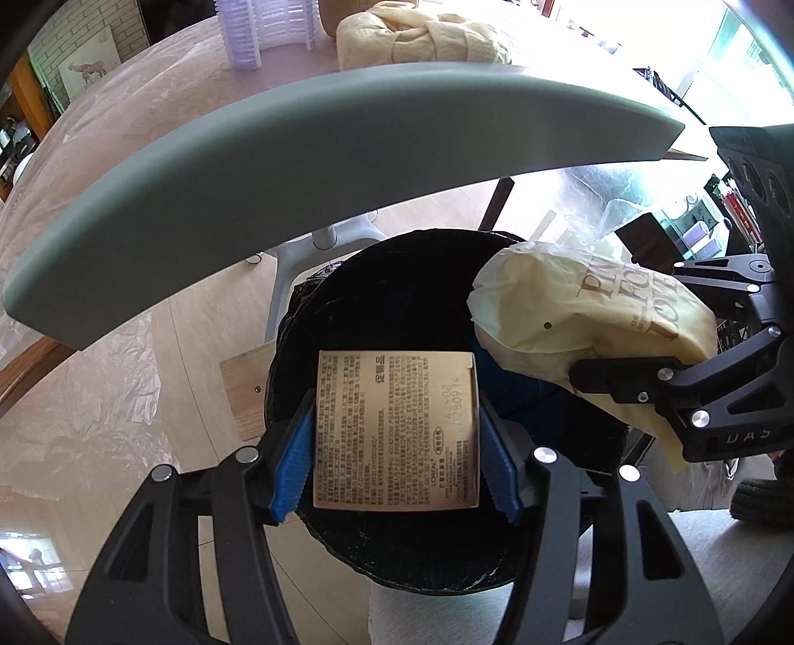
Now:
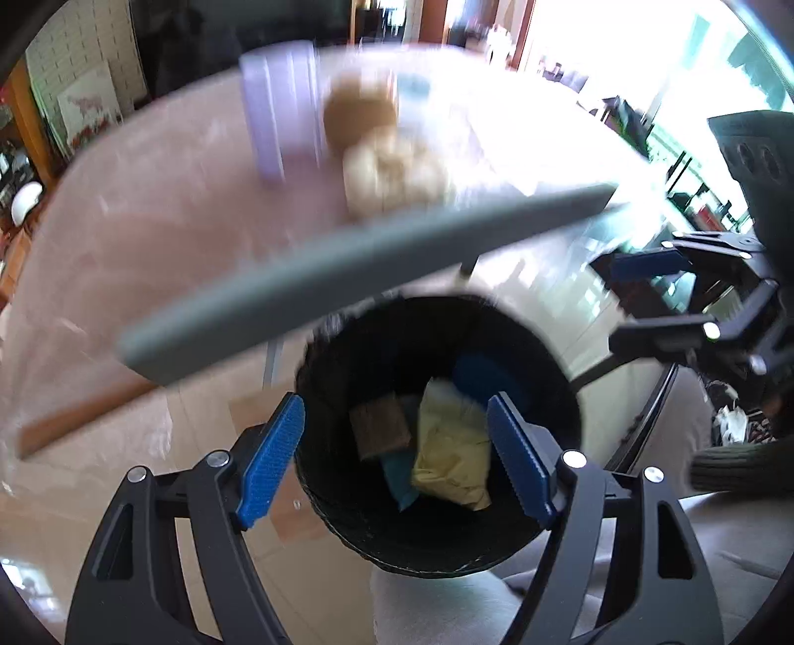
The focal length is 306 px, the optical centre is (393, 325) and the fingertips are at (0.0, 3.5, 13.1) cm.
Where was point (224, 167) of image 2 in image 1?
[197, 74]
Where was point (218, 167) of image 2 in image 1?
[190, 75]
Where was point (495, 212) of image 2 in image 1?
[563, 87]
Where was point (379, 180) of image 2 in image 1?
[387, 33]
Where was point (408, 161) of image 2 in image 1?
[434, 22]
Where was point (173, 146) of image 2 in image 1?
[150, 72]
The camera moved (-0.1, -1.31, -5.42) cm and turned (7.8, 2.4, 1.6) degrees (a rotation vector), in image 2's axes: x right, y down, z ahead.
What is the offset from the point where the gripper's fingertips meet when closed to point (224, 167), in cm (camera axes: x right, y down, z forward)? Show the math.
In image 1: (197, 74)
Lens distortion: too large to triangulate
Depth by eye ≈ 15.4 cm
Right of the camera ≈ -10.8 cm
Down from the camera ≈ -10.0 cm
From the fingertips = (right, down, depth) - fingertips = (-10.8, -10.0, 15.4) - (0.0, 3.5, 13.1) = (-10.8, -13.5, 2.3) cm
Between the fingers? no
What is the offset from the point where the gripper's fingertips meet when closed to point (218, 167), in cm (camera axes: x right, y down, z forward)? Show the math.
In image 1: (190, 75)
Lens distortion: too large to triangulate
Depth by eye ≈ 15.5 cm
Right of the camera ≈ -11.4 cm
Down from the camera ≈ -10.2 cm
From the fingertips = (right, down, depth) - fingertips = (-11.4, -10.2, 15.5) - (0.0, 3.5, 13.1) = (-11.4, -13.7, 2.4) cm
Between the fingers? no
